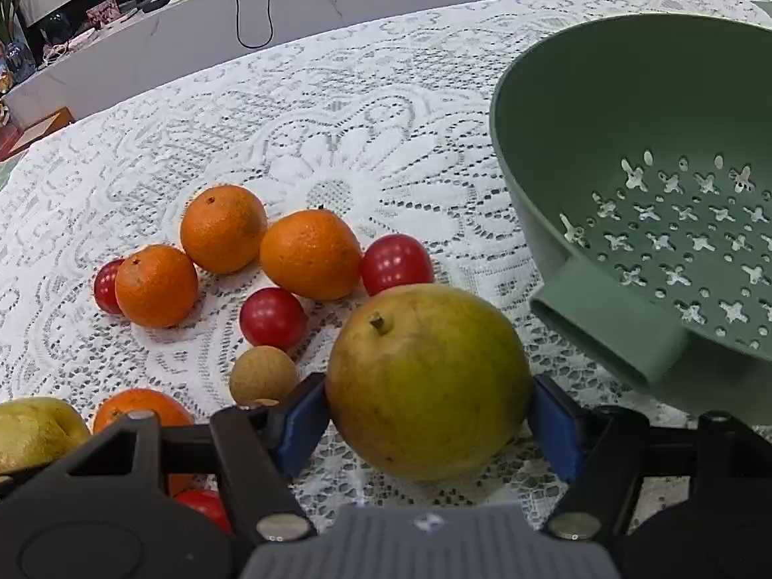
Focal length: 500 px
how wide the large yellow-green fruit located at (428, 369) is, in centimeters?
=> 5.4 cm.
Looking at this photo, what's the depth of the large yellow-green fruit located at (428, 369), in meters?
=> 0.123 m.
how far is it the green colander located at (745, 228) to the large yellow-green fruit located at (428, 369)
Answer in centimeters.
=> 18.8 cm.
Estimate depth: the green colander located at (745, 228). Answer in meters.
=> 0.213 m.
